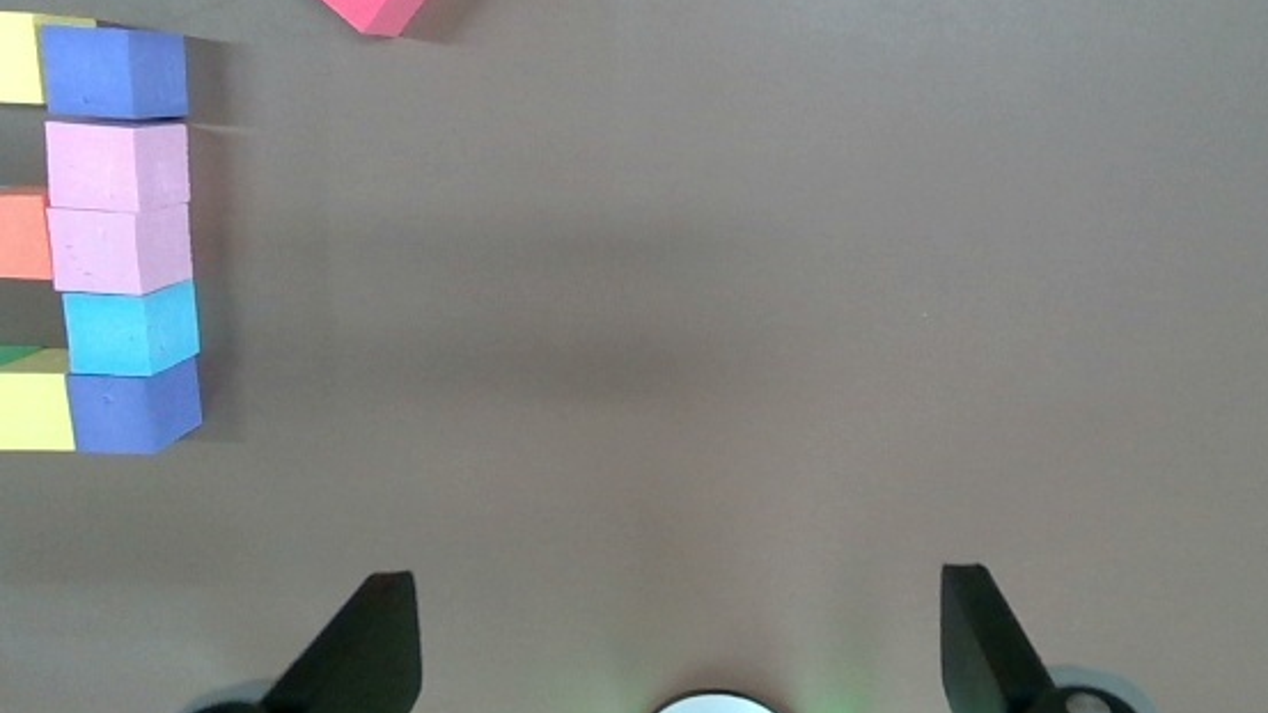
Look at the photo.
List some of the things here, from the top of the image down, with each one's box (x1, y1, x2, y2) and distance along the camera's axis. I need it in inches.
1. yellow cube: [0, 11, 96, 105]; 23.1 in
2. blue cube: [39, 25, 188, 119]; 23.3 in
3. pink cube: [46, 122, 190, 213]; 23.9 in
4. orange cube: [0, 186, 53, 280]; 24.5 in
5. pink cube: [48, 204, 193, 296]; 24.3 in
6. blue cube: [62, 280, 199, 376]; 25.0 in
7. yellow cube: [0, 348, 76, 452]; 25.4 in
8. blue cube: [66, 358, 202, 454]; 25.4 in

